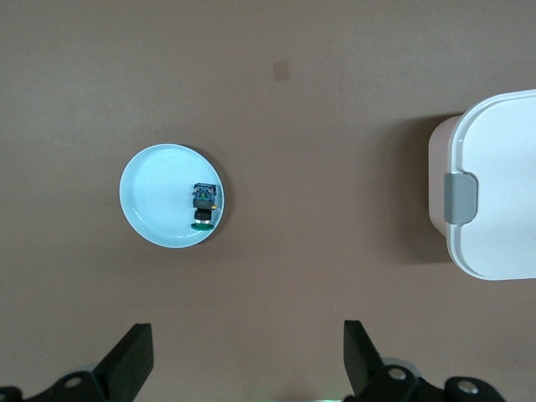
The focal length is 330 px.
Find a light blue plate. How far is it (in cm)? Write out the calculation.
Position in the image: (159, 177)
Edge pixels: (172, 144), (172, 247)
Size in pixels = 247 - 144 = 103 px
Real size: about 18.4 cm
Depth = focal length * real size / size in pixels = 330 * 18.4 / 103 = 59.0 cm
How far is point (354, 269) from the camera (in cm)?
59.1
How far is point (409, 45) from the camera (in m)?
0.502
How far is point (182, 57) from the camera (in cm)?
52.7
